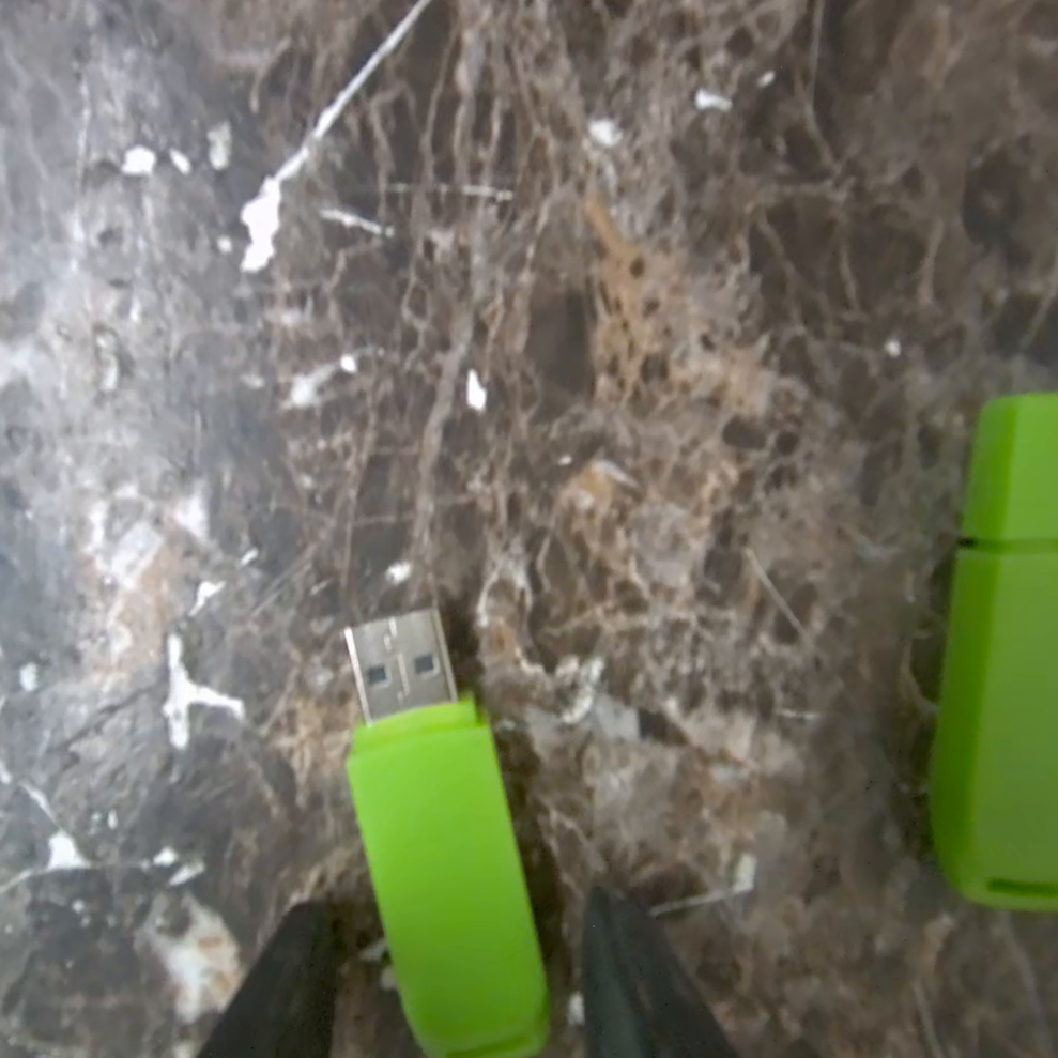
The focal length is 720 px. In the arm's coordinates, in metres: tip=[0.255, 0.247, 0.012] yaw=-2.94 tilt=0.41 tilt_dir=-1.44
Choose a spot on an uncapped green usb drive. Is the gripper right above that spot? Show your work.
Uncapped green usb drive: at (443, 854)
Spot straight below the gripper: (468, 932)
Gap right in the picture ≈ -0.003 m
Gap up in the picture ≈ 0.013 m
Picture right, in the arm's axes = (cos(yaw), sin(yaw)) = (cos(-2.94), sin(-2.94)) = (-0.980, -0.200)
Picture up, in the arm's axes = (-sin(yaw), cos(yaw)) = (0.200, -0.980)
Move = gap right × picture right + gap up × picture up = -0.003 × (-0.980, -0.200) + 0.013 × (0.200, -0.980) = (0.006, -0.012) m
New position = tip + move = (0.255, 0.247) + (0.006, -0.012) = (0.261, 0.235) m
Distance to move = √(0.006² + (-0.012)²) = 0.013 m
Lined up (within 0.02 m)? 0.013 < 0.02, so yes
